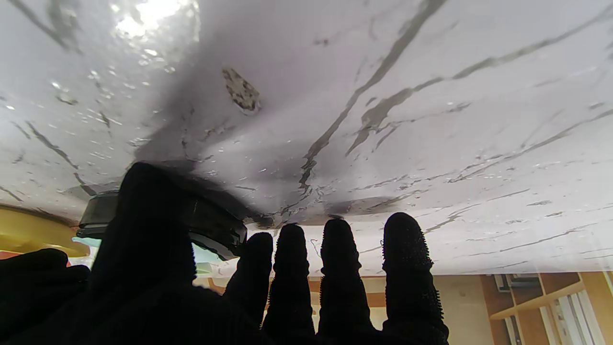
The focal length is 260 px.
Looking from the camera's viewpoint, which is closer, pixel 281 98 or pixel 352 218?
pixel 281 98

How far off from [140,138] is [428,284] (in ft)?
0.397

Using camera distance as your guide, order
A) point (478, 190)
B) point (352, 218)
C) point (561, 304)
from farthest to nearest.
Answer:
1. point (561, 304)
2. point (352, 218)
3. point (478, 190)

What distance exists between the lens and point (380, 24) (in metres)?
0.048

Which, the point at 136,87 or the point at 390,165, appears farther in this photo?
the point at 390,165

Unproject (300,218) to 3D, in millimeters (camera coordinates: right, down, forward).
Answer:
(2, 22, 152)

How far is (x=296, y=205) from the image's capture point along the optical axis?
0.135m

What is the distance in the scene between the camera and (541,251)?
0.202m

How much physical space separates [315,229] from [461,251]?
0.130 meters

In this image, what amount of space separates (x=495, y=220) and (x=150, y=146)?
170 mm

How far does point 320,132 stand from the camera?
0.078 m

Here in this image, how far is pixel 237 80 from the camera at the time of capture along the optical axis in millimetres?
61

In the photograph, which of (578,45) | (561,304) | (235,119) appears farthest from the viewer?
(561,304)

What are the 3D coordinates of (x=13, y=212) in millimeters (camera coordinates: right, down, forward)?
(-178, 20, 161)

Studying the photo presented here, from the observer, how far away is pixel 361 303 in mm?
109

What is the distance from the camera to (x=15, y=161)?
0.346ft

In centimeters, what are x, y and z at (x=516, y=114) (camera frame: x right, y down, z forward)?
(5.7, -1.7, 6.7)

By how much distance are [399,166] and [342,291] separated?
2.23 inches

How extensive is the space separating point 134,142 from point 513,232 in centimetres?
20.5

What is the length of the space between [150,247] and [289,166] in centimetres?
5.1

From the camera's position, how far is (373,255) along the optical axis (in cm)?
24.4

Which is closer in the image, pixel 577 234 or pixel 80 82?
pixel 80 82

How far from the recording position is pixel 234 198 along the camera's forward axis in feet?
0.416
